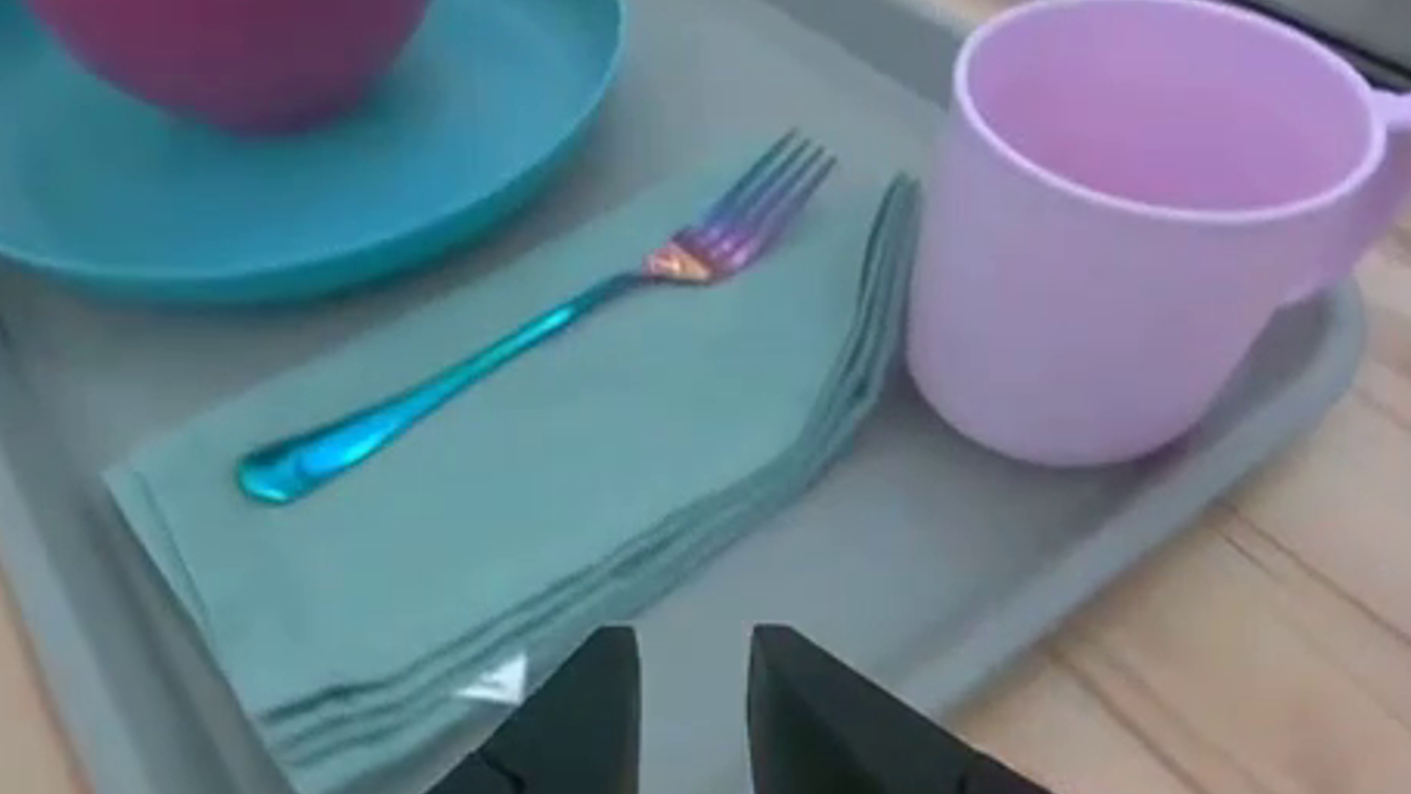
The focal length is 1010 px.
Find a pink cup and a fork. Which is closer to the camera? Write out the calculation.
Pink cup: at (1139, 221), depth ≈ 19.7 cm
Fork: at (500, 345), depth ≈ 29.9 cm
Depths: 19.7 < 29.9
Closer to the camera: pink cup
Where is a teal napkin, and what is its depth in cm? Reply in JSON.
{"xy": [528, 516], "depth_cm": 26.9}
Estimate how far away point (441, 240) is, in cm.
30.5
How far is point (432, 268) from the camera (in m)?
0.326
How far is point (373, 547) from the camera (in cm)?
26.4
